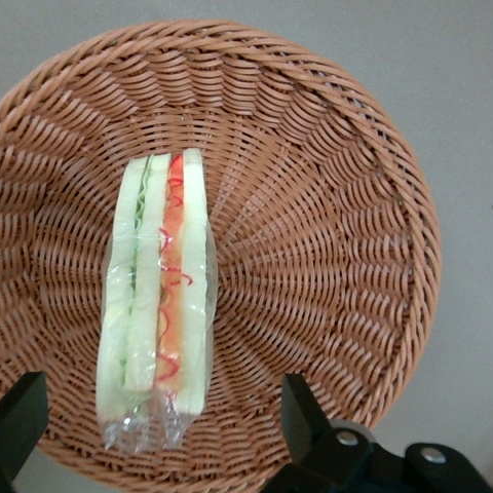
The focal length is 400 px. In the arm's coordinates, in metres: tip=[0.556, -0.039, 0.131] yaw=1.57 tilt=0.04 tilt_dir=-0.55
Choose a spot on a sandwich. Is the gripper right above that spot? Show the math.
Sandwich: pixel (155, 309)
Going straight down, the gripper lands at: (168, 371)
Error right in the image ~ -0.007 m
Error up in the image ~ 0.021 m
Image right, in the arm's axes = (cos(yaw), sin(yaw)) = (cos(1.57), sin(1.57)) = (0.001, 1.000)
Image up, in the arm's axes = (-sin(yaw), cos(yaw)) = (-1.000, 0.001)
Move = error right * image right + error up * image up = -0.007 * (0.001, 1.000) + 0.021 * (-1.000, 0.001) = (-0.021, -0.007) m
Target = tip + move = (0.556, -0.039) + (-0.021, -0.007) = (0.535, -0.046) m
Length of the move = sqrt((-0.021)**2 + (-0.007)**2) = 0.022 m
Lined up (within 0.02 m)? 0.022 >= 0.02, so no
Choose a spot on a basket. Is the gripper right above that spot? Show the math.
Basket: pixel (348, 236)
Going straight down, the gripper lands at: (168, 371)
Error right in the image ~ 0.114 m
Error up in the image ~ 0.039 m
Image right, in the arm's axes = (cos(yaw), sin(yaw)) = (cos(1.57), sin(1.57)) = (0.001, 1.000)
Image up, in the arm's axes = (-sin(yaw), cos(yaw)) = (-1.000, 0.001)
Move = error right * image right + error up * image up = 0.114 * (0.001, 1.000) + 0.039 * (-1.000, 0.001) = (-0.039, 0.114) m
Target = tip + move = (0.556, -0.039) + (-0.039, 0.114) = (0.517, 0.075) m
Length of the move = sqrt((-0.039)**2 + 0.114**2) = 0.120 m
Lined up (within 0.02 m)? 0.120 >= 0.02, so no
